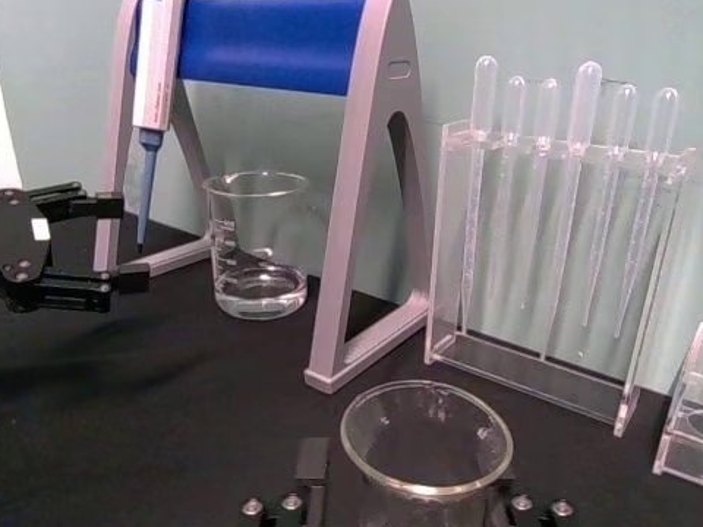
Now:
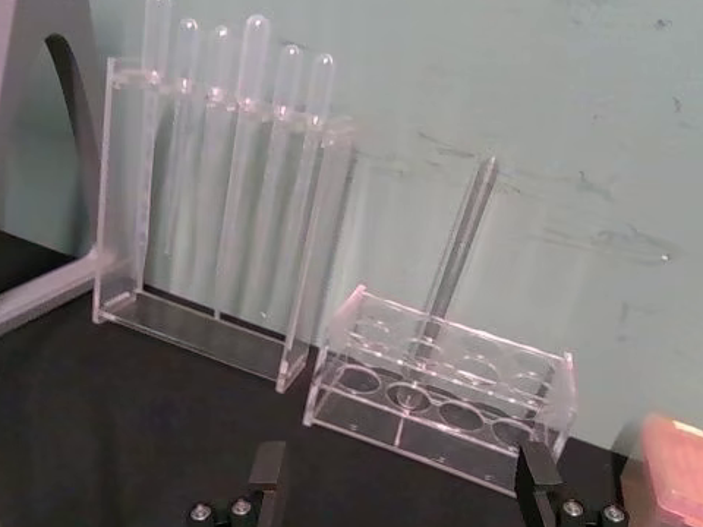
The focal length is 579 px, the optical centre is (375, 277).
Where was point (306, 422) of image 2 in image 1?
[656, 470]
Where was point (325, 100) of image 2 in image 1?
[668, 134]
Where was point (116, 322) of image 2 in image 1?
[445, 363]
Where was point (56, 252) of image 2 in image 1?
[378, 299]
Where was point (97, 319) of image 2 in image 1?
[428, 360]
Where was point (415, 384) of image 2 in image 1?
out of view
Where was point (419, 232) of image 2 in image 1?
out of view
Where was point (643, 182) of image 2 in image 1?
out of view
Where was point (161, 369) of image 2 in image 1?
[498, 410]
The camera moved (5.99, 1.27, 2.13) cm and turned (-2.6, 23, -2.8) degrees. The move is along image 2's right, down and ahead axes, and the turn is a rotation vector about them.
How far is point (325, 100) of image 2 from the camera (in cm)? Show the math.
Same point in image 1: (668, 134)
Lens distortion: small
With the camera's turn undone = (668, 134) rotated by (2.6, -23, 2.8) degrees = (422, 130)
Shift in x = 422 - 325 = 97 px
Pixels from centre = 422 - 375 = 47 px
Depth = (focal length * move right - pixels from centre * move ahead) / shift = (579 * 5.99 - 47 * 2.13) / 97 = (3468.21 - 100.11) / 97 = 3368.1 / 97 = 34.7 cm
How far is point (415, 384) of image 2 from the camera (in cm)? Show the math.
Same point in image 1: out of view, so can't triangulate
Estimated depth ≈ 40.8 cm
